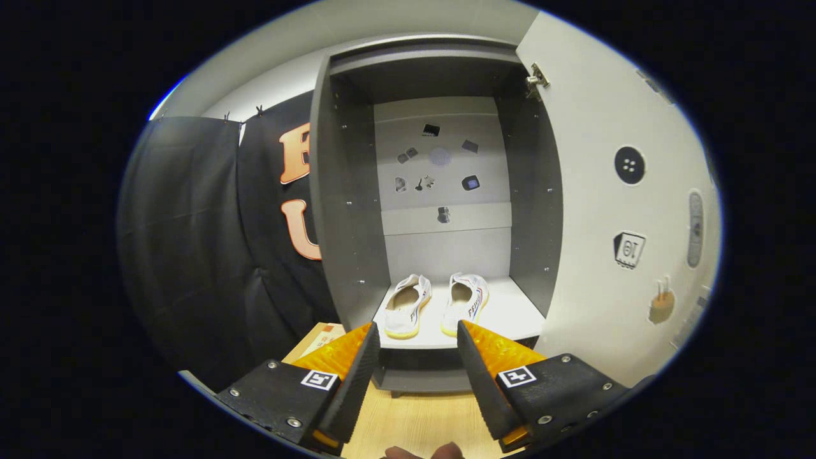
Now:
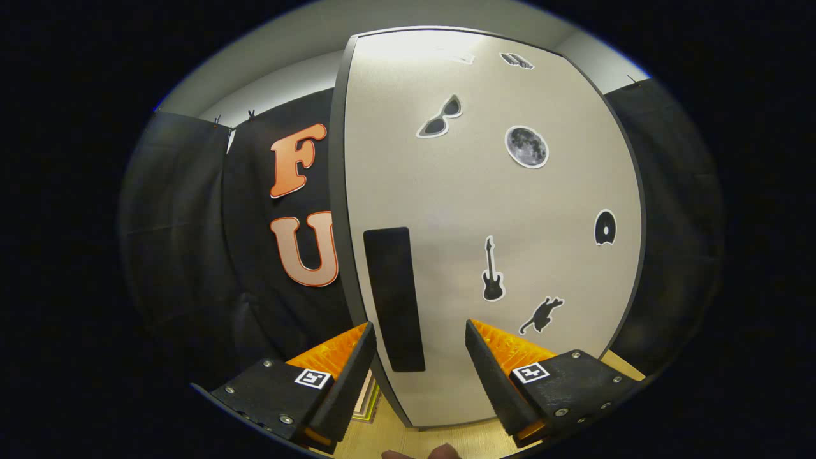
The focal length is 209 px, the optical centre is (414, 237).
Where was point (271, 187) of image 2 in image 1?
[280, 174]
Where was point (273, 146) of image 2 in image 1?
[281, 138]
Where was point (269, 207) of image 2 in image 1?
[280, 192]
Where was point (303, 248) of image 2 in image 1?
[309, 228]
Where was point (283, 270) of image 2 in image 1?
[292, 246]
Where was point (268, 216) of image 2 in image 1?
[279, 199]
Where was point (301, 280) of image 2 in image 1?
[308, 254]
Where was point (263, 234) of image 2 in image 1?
[275, 215]
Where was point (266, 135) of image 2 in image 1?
[274, 128]
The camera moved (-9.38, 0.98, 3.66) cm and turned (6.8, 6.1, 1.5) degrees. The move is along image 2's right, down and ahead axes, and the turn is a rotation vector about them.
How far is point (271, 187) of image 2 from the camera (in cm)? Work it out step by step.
In image 1: (280, 174)
Lens distortion: too large to triangulate
Depth by eye: about 62.1 cm
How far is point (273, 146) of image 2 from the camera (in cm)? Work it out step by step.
In image 1: (281, 138)
Lens distortion: too large to triangulate
Depth by eye: about 61.9 cm
